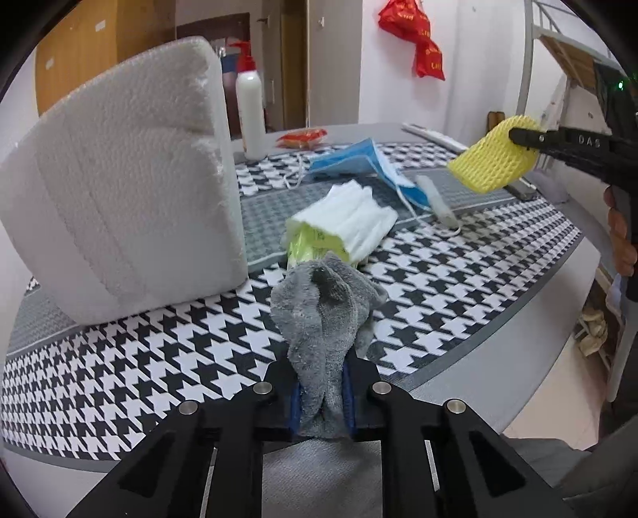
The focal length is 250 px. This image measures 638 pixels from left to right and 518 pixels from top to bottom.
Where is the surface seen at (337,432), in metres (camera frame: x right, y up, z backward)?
(0.007, -0.068, -0.091)

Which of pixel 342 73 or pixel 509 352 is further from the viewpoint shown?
pixel 342 73

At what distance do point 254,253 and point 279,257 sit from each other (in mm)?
23

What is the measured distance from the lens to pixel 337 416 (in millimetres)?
85

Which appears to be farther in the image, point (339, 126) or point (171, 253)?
point (339, 126)

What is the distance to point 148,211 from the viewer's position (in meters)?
0.104

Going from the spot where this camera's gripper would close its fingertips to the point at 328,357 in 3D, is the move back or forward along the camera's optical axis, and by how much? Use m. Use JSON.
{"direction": "back", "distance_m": 0.038}

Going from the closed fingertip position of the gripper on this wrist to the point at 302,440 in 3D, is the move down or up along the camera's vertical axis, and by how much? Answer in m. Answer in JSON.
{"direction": "down", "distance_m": 0.049}

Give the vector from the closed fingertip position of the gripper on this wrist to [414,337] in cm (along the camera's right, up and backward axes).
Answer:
(6.0, -0.4, -1.6)

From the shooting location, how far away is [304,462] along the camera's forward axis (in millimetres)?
97

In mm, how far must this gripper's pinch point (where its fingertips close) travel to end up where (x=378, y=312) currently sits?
49

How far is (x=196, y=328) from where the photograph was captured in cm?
15.0

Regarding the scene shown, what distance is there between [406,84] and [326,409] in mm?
1687

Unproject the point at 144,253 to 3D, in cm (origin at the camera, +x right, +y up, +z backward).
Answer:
(-10.7, 1.5, -12.0)

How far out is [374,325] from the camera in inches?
6.00

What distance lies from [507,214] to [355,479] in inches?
13.52

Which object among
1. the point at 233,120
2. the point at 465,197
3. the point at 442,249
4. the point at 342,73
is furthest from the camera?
the point at 233,120

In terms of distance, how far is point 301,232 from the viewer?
153mm

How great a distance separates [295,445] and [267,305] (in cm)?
9.2

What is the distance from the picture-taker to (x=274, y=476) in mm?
91

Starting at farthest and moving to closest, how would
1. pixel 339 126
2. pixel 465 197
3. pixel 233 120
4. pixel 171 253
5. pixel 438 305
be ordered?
pixel 233 120
pixel 339 126
pixel 465 197
pixel 438 305
pixel 171 253

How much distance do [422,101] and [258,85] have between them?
151.0cm

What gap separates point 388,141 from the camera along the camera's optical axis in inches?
16.73

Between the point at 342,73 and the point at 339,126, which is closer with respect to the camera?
the point at 339,126

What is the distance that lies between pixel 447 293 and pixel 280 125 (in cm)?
313.6

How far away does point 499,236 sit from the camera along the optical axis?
0.725 ft

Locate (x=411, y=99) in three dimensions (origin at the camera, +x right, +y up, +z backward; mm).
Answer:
(580, 1142, -1188)
